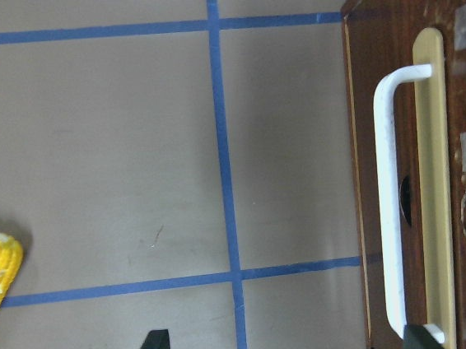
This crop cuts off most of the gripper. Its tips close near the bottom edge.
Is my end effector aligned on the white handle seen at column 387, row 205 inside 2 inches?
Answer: No.
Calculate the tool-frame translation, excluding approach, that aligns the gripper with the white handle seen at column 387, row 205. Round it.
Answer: Right by 3 inches, then up by 2 inches.
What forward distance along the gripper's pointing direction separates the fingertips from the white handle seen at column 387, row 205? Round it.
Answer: 3 inches.
